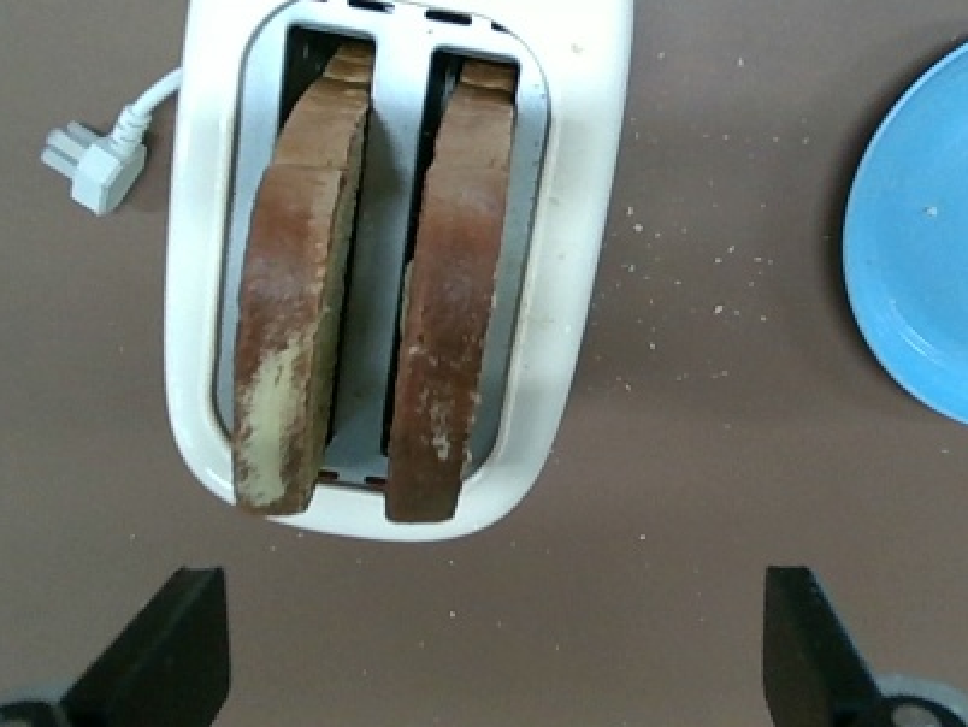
> aligned with the white toaster at 393,164 within 5 centimetres? (yes/no)
No.
> Is the white toaster at 393,164 still farther away than 30 centimetres along the line the tool tip is pointing? (yes/no)
No.
